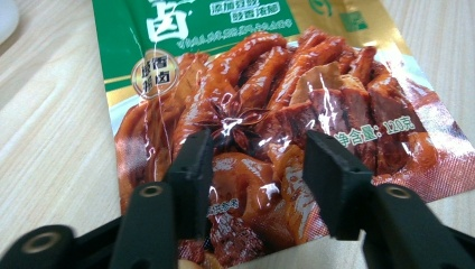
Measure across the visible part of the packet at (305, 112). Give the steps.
True size ≈ 16.2 cm
Endpoints: (115, 139), (436, 95)
Size in pixels = √((436 - 115)² + (139 - 95)²) = 324 px
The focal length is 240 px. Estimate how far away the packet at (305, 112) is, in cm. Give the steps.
Depth = focal length × true size / size in pixels = 240 × 16.2 / 324 = 12.0 cm
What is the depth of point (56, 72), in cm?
14.1
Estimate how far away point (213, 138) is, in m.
0.11
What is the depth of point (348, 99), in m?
0.12
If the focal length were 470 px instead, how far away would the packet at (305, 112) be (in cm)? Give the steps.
Depth = focal length × true size / size in pixels = 470 × 16.2 / 324 = 23.5 cm
